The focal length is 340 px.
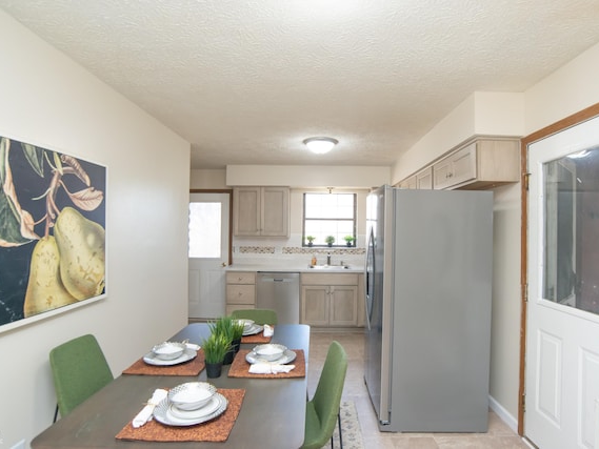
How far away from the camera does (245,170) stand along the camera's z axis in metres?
5.06

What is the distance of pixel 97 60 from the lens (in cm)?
204

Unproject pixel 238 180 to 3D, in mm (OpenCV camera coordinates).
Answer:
(-899, -653, 5058)

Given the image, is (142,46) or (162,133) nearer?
(142,46)

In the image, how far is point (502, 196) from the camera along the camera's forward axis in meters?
2.60

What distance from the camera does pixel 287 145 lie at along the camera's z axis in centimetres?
392

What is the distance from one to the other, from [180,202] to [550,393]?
11.4ft

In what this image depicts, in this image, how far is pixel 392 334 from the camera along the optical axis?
2425 millimetres

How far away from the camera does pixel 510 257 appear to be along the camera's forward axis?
2.51 meters

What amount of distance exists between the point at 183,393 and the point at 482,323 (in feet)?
6.82

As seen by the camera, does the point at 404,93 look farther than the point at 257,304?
No

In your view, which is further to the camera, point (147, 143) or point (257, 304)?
point (257, 304)

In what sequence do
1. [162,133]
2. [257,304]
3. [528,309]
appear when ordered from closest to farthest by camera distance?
[528,309], [162,133], [257,304]

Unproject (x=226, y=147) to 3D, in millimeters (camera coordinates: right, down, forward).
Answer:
(-857, -909, 4056)

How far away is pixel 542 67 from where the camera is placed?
201 centimetres

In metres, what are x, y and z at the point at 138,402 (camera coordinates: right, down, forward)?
(-0.64, 0.71, 1.38)

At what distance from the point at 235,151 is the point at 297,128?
1.26m

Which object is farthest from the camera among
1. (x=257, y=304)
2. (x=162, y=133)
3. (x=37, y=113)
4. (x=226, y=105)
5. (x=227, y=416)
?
(x=257, y=304)

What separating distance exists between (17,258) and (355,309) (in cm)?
394

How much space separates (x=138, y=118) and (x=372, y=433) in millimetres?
2988

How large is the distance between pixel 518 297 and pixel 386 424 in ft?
4.29

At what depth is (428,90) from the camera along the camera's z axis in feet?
7.72

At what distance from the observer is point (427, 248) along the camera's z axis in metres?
2.42
